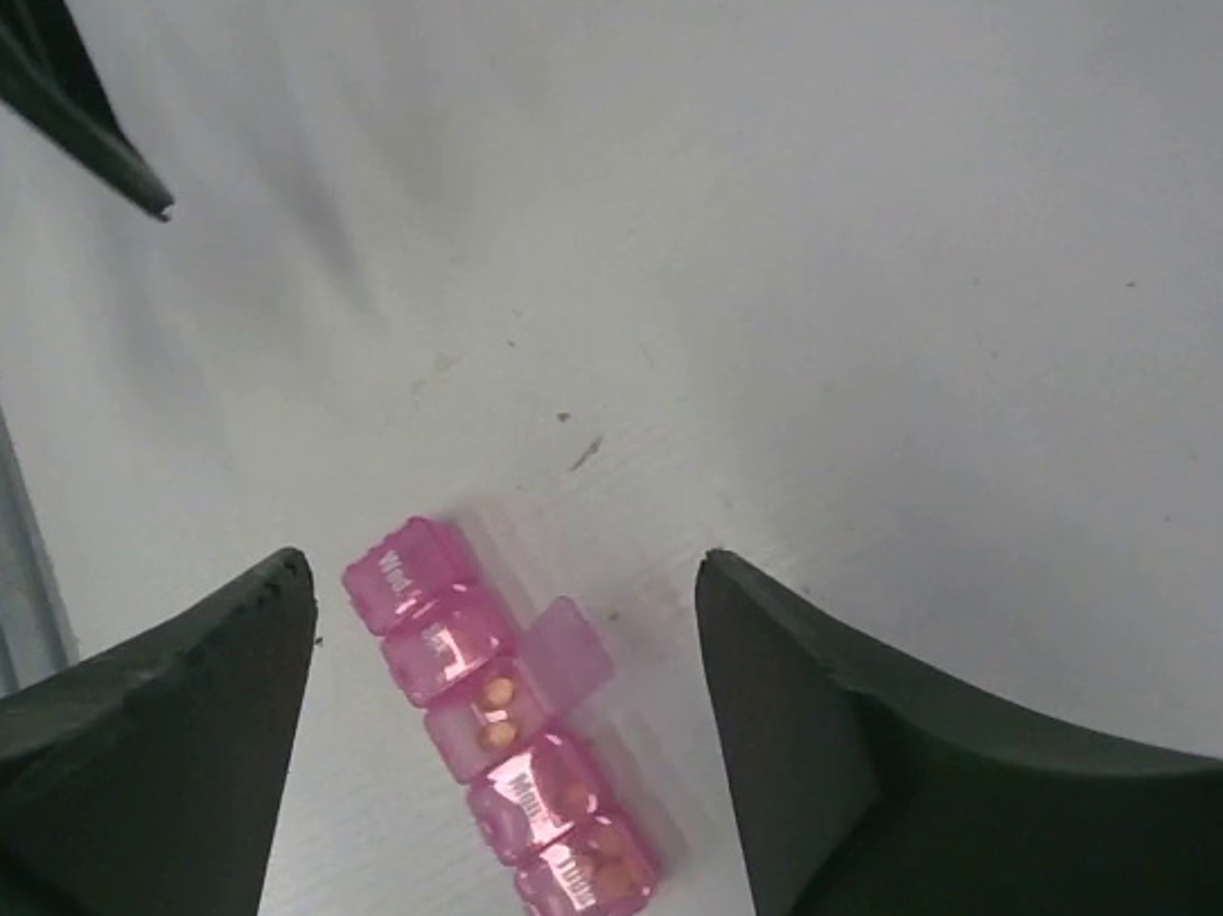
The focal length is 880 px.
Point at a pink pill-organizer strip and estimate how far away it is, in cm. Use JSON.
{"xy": [495, 684], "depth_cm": 28.4}
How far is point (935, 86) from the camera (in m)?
0.29
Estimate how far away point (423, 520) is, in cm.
30.4
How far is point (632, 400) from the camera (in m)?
0.31
